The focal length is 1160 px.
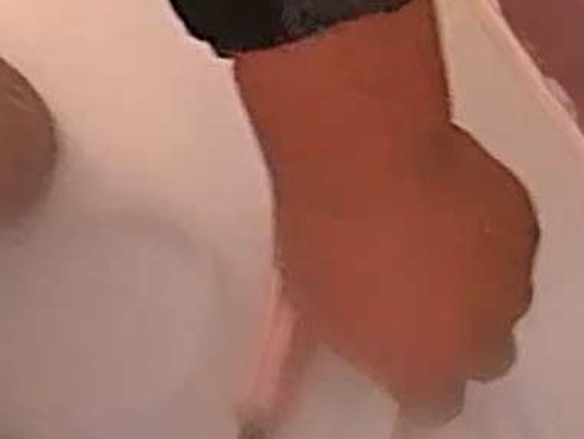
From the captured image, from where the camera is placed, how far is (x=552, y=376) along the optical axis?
19.74 inches

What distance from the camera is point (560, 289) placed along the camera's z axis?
509 mm

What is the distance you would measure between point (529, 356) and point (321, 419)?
94mm

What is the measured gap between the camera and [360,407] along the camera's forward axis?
0.50 meters

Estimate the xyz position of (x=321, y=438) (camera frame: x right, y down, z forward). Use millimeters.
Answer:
(13, 94, 502)

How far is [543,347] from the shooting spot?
0.50m

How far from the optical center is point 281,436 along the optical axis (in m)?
0.50

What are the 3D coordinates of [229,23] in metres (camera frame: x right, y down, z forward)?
(-0.017, -0.053, 0.316)

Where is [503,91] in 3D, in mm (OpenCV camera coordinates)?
(98, -59, 532)

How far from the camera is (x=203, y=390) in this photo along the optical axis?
1.667 feet

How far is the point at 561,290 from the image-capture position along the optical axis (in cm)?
50.9

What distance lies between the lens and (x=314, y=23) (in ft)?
0.99

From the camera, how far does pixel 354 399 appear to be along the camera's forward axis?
50.1cm
